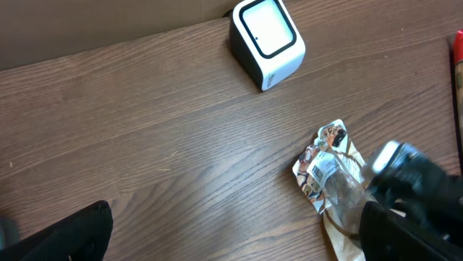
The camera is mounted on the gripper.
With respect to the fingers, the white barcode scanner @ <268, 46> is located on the right.
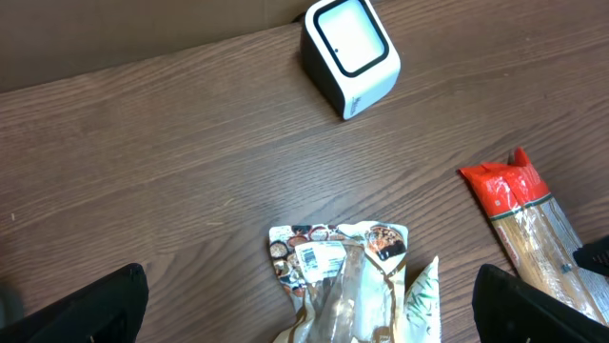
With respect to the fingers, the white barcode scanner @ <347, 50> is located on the right.
